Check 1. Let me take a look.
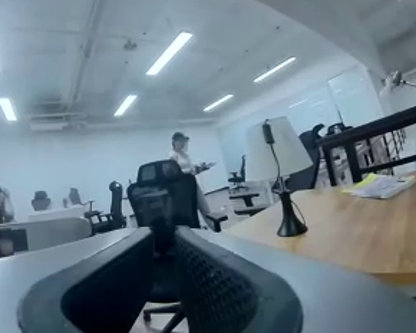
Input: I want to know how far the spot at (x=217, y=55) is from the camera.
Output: 15.9 feet.
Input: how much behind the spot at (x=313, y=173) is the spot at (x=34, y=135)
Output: 9.9 feet.
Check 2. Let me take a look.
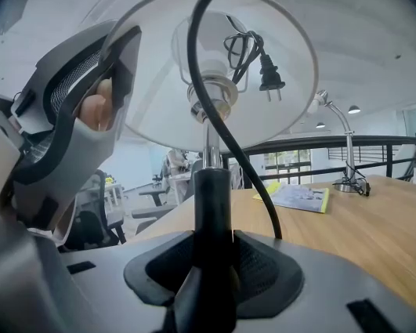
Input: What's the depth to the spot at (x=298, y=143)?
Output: 2.2 feet.
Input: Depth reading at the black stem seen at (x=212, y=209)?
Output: 0.3 feet.
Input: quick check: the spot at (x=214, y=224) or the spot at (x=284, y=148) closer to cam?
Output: The spot at (x=214, y=224).
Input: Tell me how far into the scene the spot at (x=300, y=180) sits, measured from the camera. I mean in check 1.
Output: 4.9 feet.
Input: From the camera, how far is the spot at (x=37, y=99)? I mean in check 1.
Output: 12.8 feet.
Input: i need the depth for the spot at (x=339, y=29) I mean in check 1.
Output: 7.5 feet.
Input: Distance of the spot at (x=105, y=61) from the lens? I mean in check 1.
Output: 11.9 feet.
